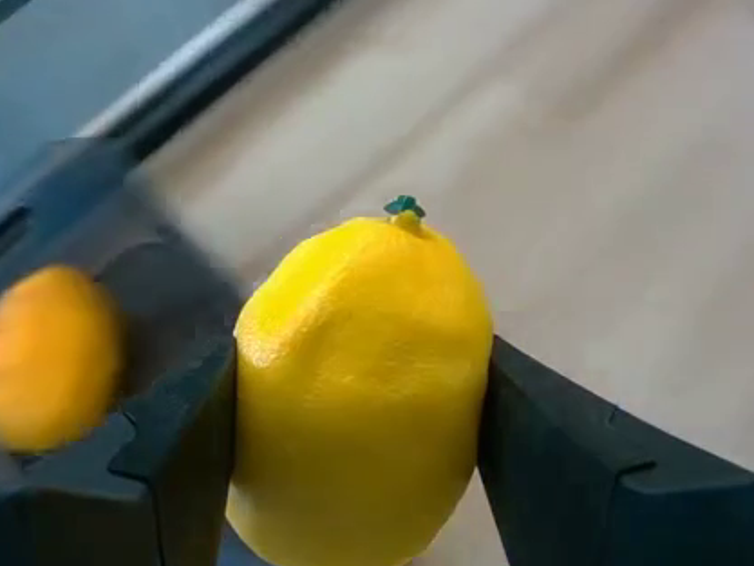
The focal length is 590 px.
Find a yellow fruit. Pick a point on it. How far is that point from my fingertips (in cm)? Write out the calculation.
Where the fingertips would meet: pixel (354, 367), depth ≈ 11.0 cm
Yellow fruit: pixel (362, 324), depth ≈ 8.8 cm
Ahead = object depth - fingertip depth = 8.8 - 11.0 = -2.2 cm
Right of the fingertips ≈ -0.1 cm
Down from the fingertips ≈ -1.0 cm
Total distance = √(ahead² + right² + down²) = √((-2.2)² + (-0.1)² + (-1.0)²) = 2.4 cm
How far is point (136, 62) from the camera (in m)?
1.419
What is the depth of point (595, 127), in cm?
28.7
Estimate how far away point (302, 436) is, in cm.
8.8
